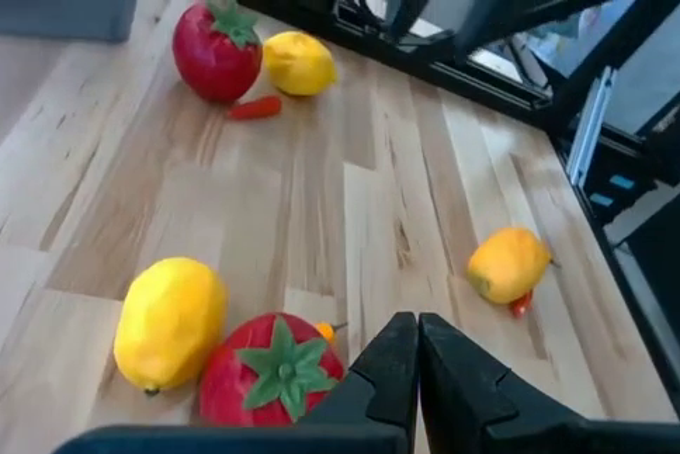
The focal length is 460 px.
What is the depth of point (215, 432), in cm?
3.5
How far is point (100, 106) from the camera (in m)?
0.318
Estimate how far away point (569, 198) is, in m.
0.551
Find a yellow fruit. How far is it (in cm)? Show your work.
Pixel: (174, 302)
Endpoints: (154, 392), (186, 258)
Size in pixels = √((186 - 154)² + (392 - 258)²) = 138 px
Physical size ≈ 6.5 cm
Distance = focal length · physical size / size in pixels = 460 · 6.5 / 138 = 21.7 cm
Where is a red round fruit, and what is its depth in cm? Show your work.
Pixel: (215, 40)
Endpoints: (173, 51), (260, 51)
Size in pixels = 260 - 173 = 87 px
Physical size ≈ 6.4 cm
Distance = focal length · physical size / size in pixels = 460 · 6.4 / 87 = 33.8 cm
